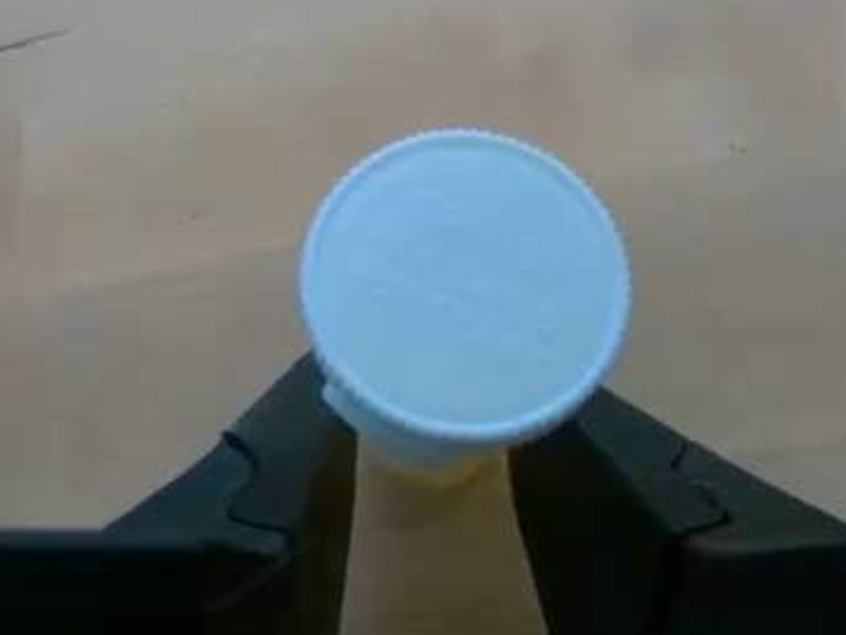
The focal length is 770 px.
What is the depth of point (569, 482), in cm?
8.0
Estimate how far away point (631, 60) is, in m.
0.134
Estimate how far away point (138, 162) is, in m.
0.144
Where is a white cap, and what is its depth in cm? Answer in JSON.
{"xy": [465, 278], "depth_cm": 6.5}
